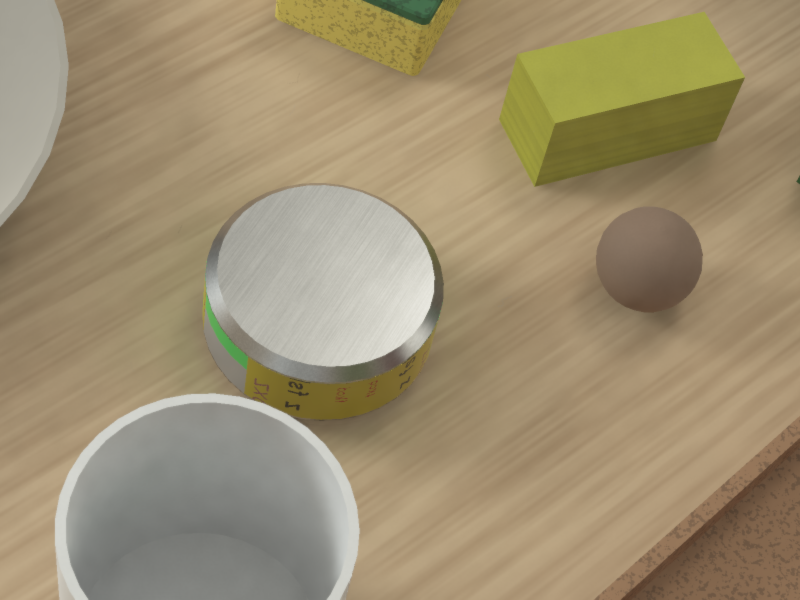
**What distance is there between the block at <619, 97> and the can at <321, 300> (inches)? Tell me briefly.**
That's roughly 5.9 inches.

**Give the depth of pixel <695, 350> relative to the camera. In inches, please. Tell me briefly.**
Maybe 26.1 inches.

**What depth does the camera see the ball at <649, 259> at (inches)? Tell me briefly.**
25.1 inches, roughly.

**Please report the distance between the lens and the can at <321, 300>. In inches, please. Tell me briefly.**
Estimated at 24.0 inches.

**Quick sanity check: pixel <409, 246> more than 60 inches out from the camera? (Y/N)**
N.

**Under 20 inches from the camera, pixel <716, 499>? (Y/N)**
N.

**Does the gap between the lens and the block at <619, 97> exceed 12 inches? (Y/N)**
Y.

